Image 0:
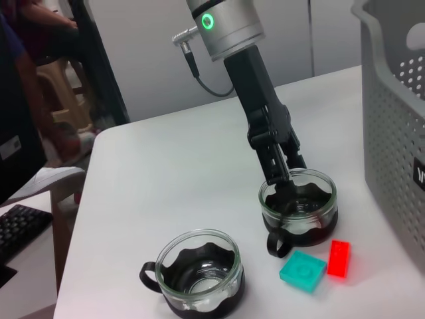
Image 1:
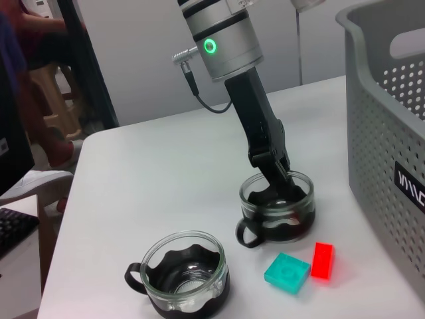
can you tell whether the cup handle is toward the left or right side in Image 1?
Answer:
left
